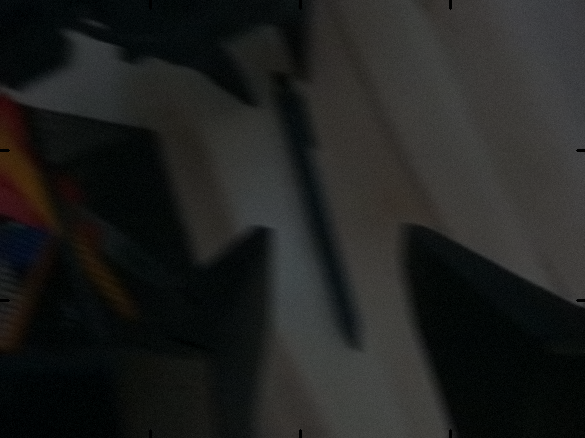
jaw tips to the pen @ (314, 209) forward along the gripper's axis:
13 cm
